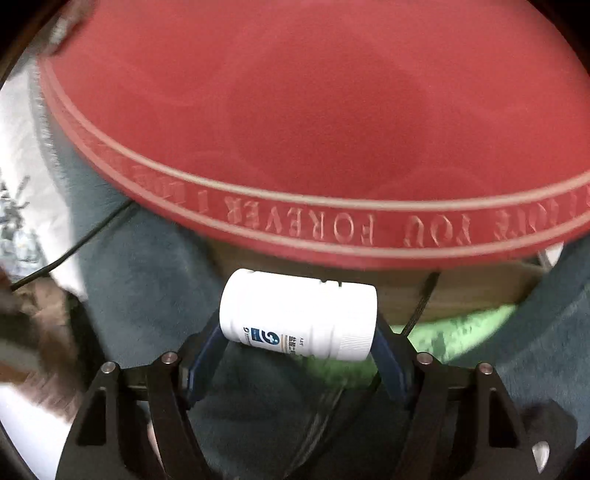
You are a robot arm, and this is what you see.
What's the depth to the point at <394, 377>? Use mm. Approximately 73 millimetres.
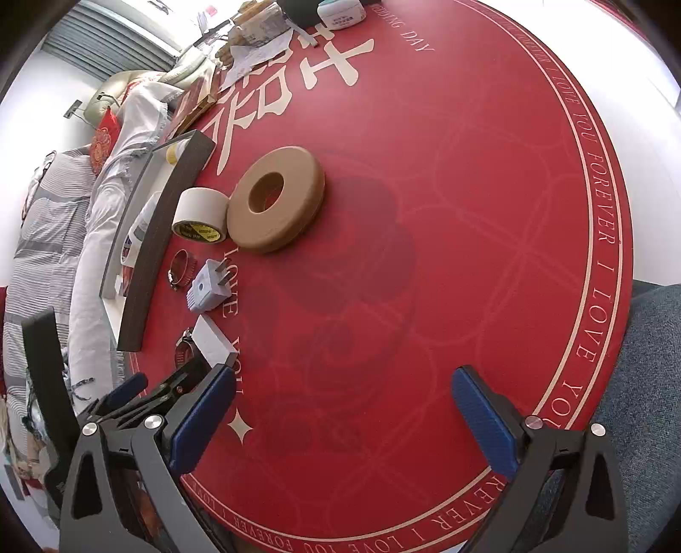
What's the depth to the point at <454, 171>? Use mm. Approximately 131 millimetres.
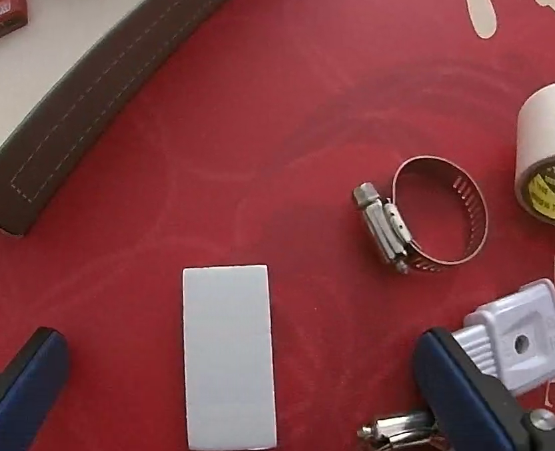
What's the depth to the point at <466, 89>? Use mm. Approximately 151 millimetres.
